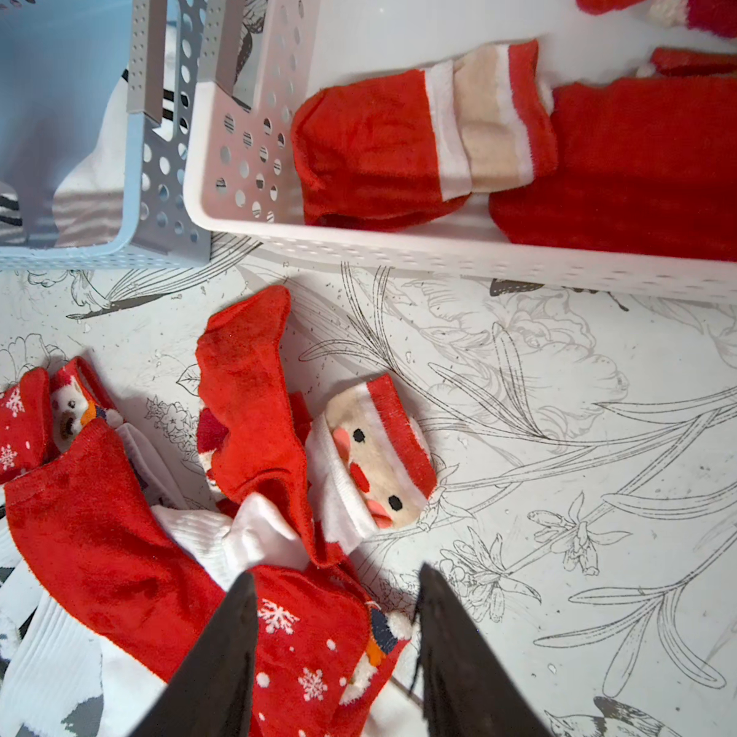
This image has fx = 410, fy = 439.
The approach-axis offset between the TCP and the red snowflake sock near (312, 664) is 73 mm.
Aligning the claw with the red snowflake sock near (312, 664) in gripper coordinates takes 15 mm to the left and 155 mm down.
